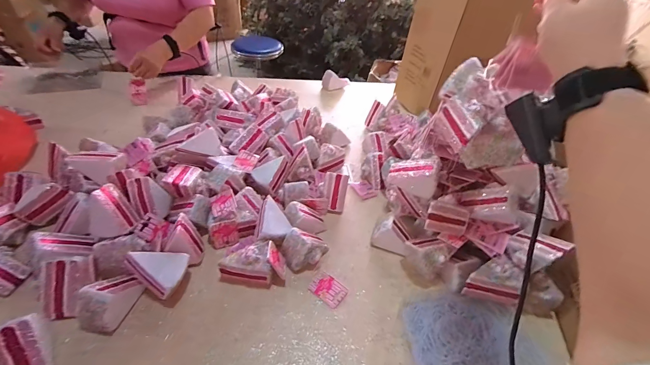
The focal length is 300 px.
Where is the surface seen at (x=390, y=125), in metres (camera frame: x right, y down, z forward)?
(0.197, -0.172, 0.909)

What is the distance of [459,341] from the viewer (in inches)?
18.29

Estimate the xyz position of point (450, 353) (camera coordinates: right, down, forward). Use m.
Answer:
(0.189, 0.258, 0.454)

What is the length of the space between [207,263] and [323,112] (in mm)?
663

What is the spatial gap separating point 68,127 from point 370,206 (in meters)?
0.827

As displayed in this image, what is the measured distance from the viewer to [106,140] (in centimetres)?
76.1

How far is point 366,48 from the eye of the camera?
232.1cm

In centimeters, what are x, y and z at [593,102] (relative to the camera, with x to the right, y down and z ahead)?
(20.8, -6.2, 23.3)

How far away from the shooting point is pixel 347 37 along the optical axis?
2.219 metres

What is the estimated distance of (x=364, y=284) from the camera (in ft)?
1.788

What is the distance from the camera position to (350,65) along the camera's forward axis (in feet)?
7.676

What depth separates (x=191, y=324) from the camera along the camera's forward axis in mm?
469

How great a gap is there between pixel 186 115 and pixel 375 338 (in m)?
0.704

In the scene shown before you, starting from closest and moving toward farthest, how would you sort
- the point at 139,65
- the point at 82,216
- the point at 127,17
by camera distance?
the point at 82,216 < the point at 139,65 < the point at 127,17

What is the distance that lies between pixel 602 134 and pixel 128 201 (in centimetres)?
66.1

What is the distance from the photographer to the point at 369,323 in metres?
0.491

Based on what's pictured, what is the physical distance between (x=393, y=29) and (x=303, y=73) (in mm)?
815

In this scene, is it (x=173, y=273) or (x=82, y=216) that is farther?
(x=82, y=216)

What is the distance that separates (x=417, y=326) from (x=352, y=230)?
0.222 meters

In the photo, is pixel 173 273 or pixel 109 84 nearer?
pixel 173 273

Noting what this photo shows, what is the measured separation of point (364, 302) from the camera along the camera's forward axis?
1.699ft

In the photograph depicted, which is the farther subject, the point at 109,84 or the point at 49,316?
the point at 109,84

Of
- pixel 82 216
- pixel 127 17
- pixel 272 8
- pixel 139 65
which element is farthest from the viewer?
pixel 272 8
